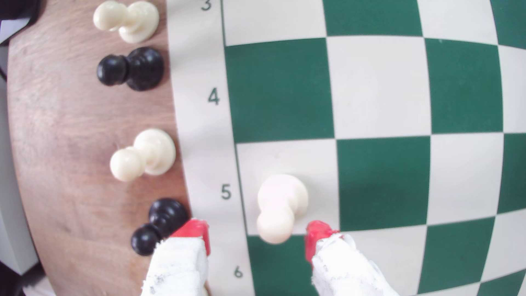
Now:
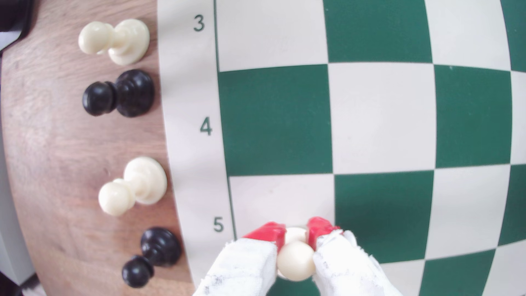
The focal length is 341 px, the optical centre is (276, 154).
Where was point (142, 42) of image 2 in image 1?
[152, 21]
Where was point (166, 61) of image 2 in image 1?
[175, 38]
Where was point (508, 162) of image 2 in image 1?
[501, 130]
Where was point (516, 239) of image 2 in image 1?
[514, 207]
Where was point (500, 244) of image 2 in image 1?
[499, 212]
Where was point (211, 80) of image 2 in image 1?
[218, 54]
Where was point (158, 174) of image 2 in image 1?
[167, 144]
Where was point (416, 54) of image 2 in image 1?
[408, 28]
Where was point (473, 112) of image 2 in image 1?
[464, 81]
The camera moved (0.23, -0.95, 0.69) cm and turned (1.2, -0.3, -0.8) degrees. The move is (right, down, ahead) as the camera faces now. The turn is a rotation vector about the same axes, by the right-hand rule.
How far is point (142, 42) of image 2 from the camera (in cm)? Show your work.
In image 1: (152, 21)
Lens distortion: too large to triangulate
Depth by eye ≈ 11.1 cm
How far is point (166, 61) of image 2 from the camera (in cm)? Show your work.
In image 1: (175, 38)
Lens distortion: too large to triangulate
Depth by eye ≈ 11.4 cm
